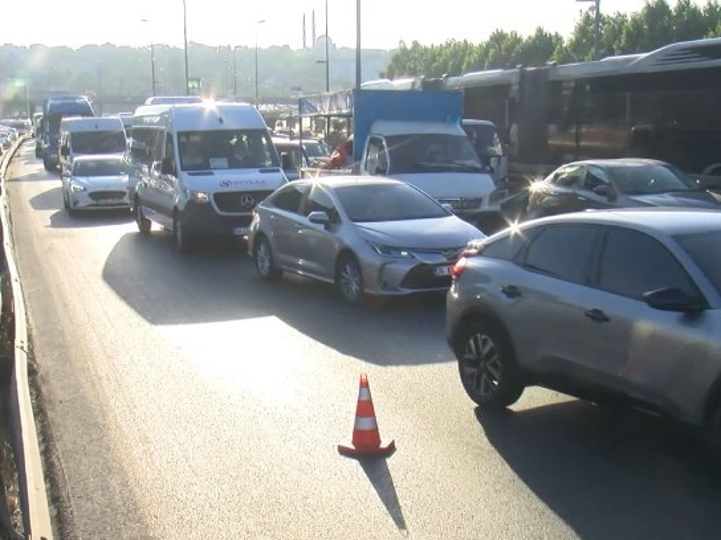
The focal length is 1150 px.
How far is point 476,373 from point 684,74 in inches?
577

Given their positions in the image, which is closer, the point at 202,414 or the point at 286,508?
the point at 286,508

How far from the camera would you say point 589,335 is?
23.7 ft

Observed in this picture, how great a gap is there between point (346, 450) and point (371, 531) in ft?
4.61

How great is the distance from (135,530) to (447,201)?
47.3 feet

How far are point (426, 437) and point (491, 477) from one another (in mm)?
970

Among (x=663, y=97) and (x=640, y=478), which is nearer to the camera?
(x=640, y=478)

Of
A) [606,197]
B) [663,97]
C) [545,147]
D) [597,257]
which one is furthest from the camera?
[545,147]

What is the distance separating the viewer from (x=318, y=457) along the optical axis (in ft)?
23.9

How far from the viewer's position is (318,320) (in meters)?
12.4

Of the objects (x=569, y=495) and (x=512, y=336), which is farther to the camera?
(x=512, y=336)

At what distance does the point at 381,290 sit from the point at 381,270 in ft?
0.72

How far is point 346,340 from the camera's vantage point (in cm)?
1123

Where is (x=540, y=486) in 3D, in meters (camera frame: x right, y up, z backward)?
(1.02, -1.23, -6.53)

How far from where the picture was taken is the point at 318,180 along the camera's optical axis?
577 inches

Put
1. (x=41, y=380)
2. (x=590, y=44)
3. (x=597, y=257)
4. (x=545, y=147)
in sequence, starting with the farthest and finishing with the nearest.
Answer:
(x=590, y=44), (x=545, y=147), (x=41, y=380), (x=597, y=257)

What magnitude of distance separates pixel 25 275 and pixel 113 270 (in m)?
1.24

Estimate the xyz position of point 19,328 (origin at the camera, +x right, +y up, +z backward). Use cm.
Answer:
(-325, -56, -1100)

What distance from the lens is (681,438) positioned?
737 centimetres

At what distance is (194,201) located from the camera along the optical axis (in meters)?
18.6

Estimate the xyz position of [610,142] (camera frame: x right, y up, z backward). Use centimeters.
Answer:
(526, 269, -2426)

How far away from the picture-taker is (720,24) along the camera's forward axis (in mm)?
51108

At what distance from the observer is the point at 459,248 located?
42.0 ft
